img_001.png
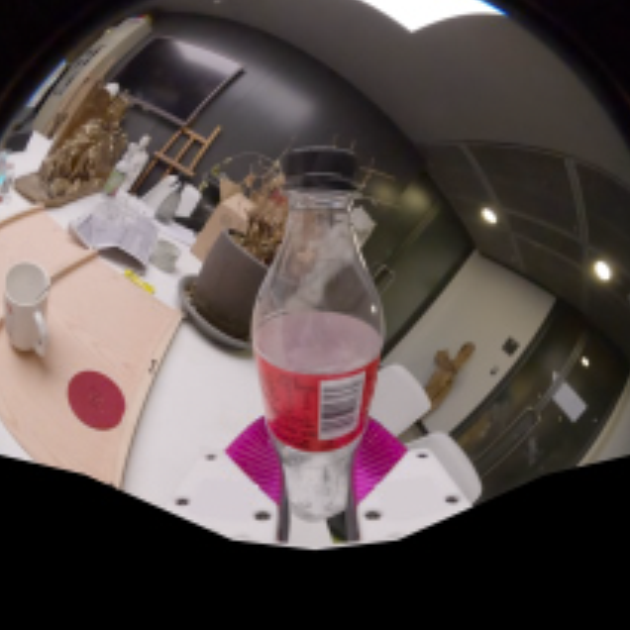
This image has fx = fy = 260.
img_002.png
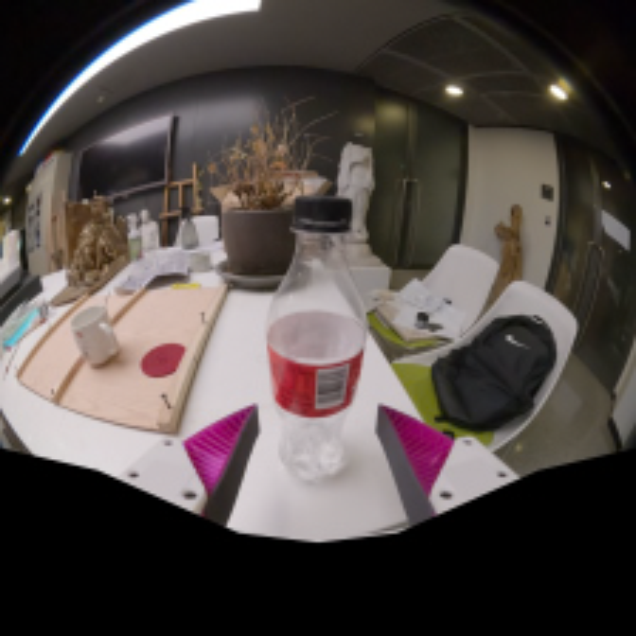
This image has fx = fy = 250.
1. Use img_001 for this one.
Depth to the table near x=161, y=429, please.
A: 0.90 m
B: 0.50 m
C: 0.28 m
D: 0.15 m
C
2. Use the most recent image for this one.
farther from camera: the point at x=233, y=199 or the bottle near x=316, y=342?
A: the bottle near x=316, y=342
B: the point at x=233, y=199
B
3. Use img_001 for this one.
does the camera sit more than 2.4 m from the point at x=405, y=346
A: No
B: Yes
B
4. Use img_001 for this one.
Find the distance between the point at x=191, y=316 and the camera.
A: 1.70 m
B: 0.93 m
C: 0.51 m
C
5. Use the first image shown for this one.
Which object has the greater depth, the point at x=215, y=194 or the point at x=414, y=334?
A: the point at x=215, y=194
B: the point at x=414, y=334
B
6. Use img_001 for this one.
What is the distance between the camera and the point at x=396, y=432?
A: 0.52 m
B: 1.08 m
B
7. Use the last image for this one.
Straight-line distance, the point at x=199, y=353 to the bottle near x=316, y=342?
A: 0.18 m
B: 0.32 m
B
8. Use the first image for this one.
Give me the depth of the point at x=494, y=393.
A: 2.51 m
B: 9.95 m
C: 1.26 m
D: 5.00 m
A
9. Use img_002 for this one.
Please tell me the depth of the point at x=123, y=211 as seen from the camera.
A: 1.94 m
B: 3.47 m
A
